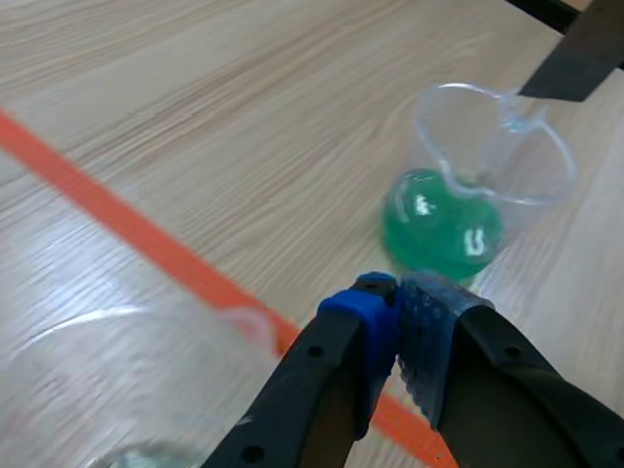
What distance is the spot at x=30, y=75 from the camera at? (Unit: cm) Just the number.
34.9

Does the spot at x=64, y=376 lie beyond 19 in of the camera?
No

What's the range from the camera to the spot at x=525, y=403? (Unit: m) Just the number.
0.075

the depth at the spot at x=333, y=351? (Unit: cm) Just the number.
9.0

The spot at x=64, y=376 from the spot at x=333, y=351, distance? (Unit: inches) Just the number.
7.3

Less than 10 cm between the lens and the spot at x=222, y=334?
No

